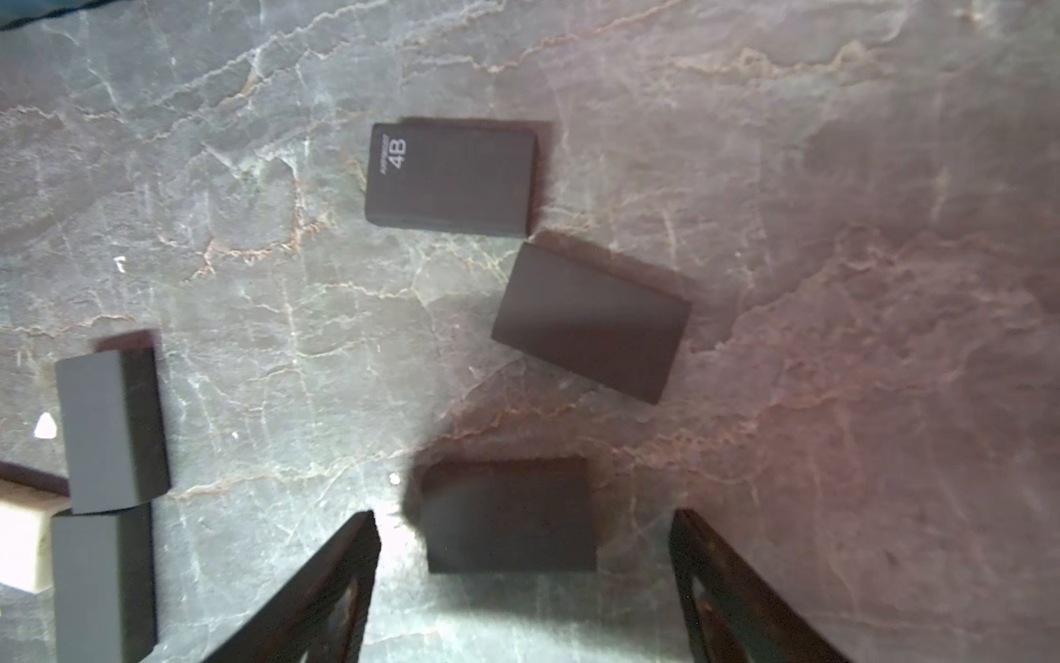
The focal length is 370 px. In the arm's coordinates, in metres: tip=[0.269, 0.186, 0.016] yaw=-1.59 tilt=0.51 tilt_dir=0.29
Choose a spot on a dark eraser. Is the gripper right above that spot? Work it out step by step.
Dark eraser: pixel (507, 517)
Where the gripper would land: (525, 537)
Gap right in the picture ≈ -0.004 m
Gap up in the picture ≈ 0.005 m
Picture right, in the arm's axes = (cos(yaw), sin(yaw)) = (cos(-1.59), sin(-1.59)) = (-0.019, -1.000)
Picture up, in the arm's axes = (-sin(yaw), cos(yaw)) = (1.000, -0.019)
Move = gap right · picture right + gap up · picture up = -0.004 · (-0.019, -1.000) + 0.005 · (1.000, -0.019) = (0.005, 0.004) m
Target = tip + move = (0.269, 0.186) + (0.005, 0.004) = (0.274, 0.190) m
Length of the move = √(0.005² + 0.004²) = 0.006 m
Lined up (within 0.02 m)? 0.006 < 0.02, so yes
